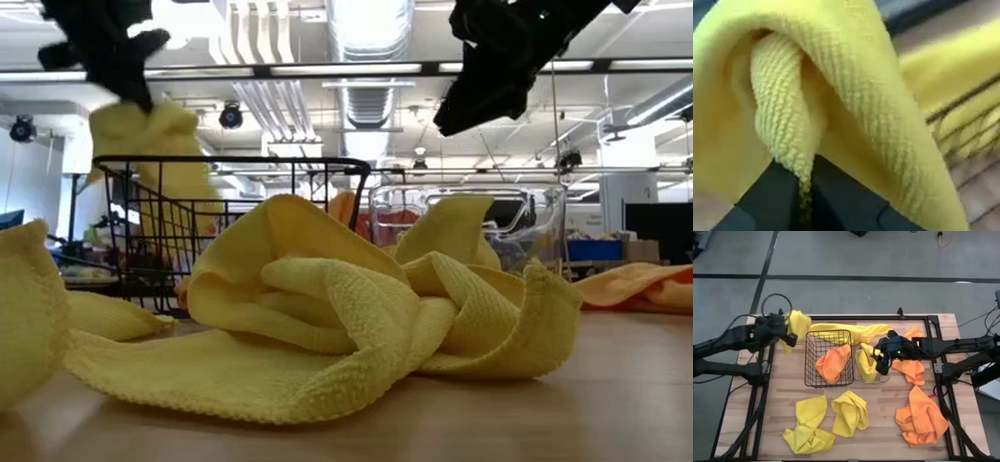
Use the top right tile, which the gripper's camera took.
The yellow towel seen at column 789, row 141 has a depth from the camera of 0.095 meters.
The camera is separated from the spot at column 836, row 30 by 0.101 meters.
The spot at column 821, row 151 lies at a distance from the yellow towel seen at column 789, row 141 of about 0.017 meters.
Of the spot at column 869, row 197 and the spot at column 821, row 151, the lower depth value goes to the spot at column 869, row 197.
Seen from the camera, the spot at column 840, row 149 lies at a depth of 0.112 meters.
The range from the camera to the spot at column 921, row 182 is 0.109 meters.
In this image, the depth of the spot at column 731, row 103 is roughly 0.122 meters.
